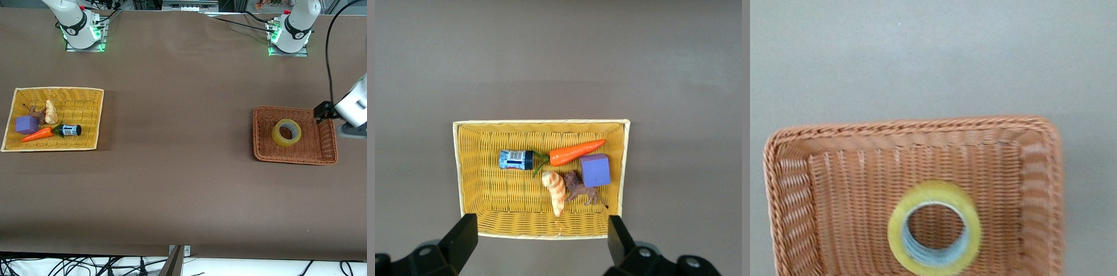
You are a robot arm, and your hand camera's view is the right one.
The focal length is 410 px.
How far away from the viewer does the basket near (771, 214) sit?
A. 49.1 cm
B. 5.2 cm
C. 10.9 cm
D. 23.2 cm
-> A
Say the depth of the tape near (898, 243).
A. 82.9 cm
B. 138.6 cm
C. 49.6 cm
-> C
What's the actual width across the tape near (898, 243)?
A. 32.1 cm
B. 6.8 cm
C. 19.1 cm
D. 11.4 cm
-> D
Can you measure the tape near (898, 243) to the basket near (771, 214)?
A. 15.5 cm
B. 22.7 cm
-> A
